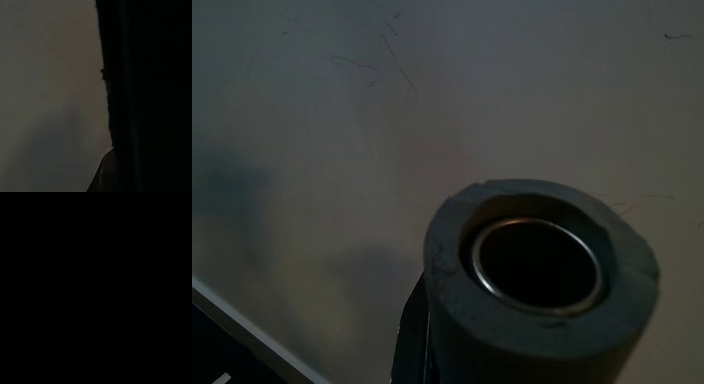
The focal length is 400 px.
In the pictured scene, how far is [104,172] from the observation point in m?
0.086

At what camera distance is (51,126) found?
469 mm

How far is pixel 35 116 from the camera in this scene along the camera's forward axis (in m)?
0.452

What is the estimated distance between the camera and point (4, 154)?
1.524 ft

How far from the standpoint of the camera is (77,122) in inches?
18.97

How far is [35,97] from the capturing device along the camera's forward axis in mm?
436

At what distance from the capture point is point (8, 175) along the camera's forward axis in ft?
1.592
